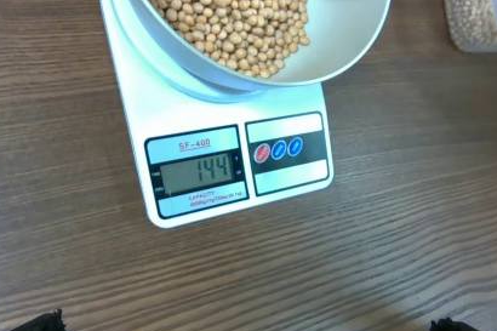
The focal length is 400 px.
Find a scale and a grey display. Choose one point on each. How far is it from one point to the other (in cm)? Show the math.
Scale: at (232, 144), depth ≈ 28.2 cm
Grey display: at (192, 173), depth ≈ 27.3 cm
Difference across the image ≈ 3.4 cm
Depth difference = 28.2 − 27.3 = 0.9 cm
Distance = √(difference across the image² + depth difference²) = √(3.4² + 0.9²) = 3.5 cm
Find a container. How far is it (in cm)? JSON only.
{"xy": [489, 29], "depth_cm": 36.0}
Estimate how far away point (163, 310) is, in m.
0.281
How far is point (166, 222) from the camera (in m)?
0.269
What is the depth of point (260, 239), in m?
0.312
